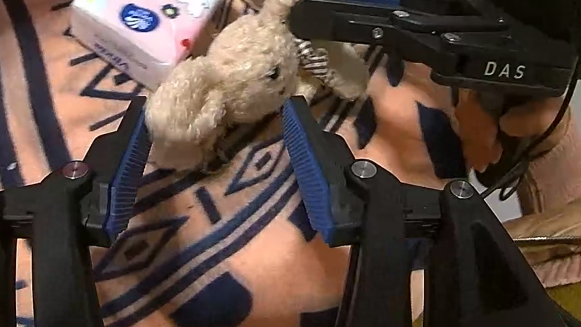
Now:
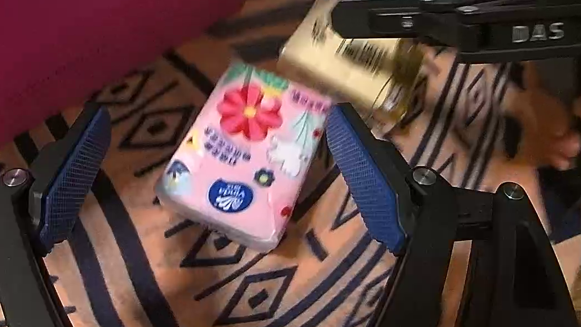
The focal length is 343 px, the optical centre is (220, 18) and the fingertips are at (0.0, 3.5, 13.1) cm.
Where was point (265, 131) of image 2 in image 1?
out of view
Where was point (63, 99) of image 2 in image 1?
out of view
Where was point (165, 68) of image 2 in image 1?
out of view
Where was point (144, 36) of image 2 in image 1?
out of view
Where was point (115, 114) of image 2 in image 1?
out of view
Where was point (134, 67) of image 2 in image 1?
out of view
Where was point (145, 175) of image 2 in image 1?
[61, 9]
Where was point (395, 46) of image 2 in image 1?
out of view
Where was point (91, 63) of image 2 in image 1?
out of view
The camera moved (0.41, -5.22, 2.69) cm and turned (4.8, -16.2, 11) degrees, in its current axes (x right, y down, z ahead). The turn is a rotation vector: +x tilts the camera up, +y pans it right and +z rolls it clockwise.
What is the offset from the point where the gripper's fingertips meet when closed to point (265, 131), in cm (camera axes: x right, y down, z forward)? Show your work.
Match in image 1: out of view, so can't triangulate
Depth ~ 13.6 cm
Right of the camera ~ 1.9 cm
Down from the camera ~ 4.7 cm
From the fingertips = (right, down, depth) - fingertips = (1.9, 4.7, 13.6) - (0.0, 3.5, 13.1) = (1.9, 1.2, 0.5) cm
If I closed now, would that point be between the fingertips? maybe
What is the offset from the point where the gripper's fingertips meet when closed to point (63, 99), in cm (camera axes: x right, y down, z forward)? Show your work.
Match in image 1: out of view, so can't triangulate
Depth ~ 15.7 cm
Right of the camera ~ -7.9 cm
Down from the camera ~ 4.1 cm
From the fingertips = (right, down, depth) - fingertips = (-7.9, 4.1, 15.7) - (0.0, 3.5, 13.1) = (-7.9, 0.6, 2.6) cm
If I closed now, would that point be between the fingertips? no
